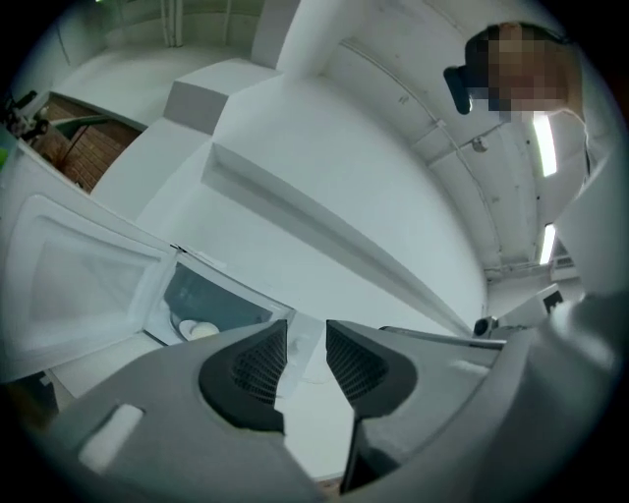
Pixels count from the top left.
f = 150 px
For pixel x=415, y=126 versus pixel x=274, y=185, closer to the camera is pixel x=274, y=185.
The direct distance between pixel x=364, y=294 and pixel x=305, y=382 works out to 627 millimetres.
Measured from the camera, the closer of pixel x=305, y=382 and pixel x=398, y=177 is pixel x=305, y=382.
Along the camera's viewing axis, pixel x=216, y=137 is 545 millimetres out.
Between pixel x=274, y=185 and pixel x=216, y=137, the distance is 389 millimetres.
